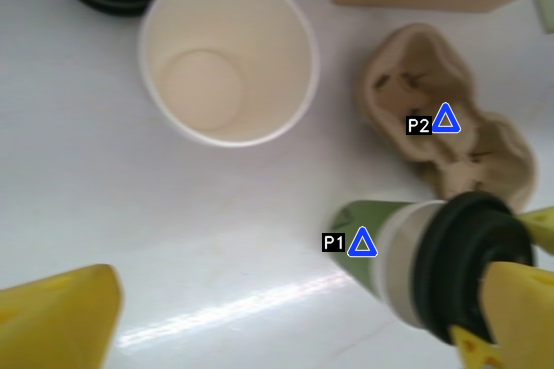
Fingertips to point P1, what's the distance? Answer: about 0.177 m
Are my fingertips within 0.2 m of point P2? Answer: nope
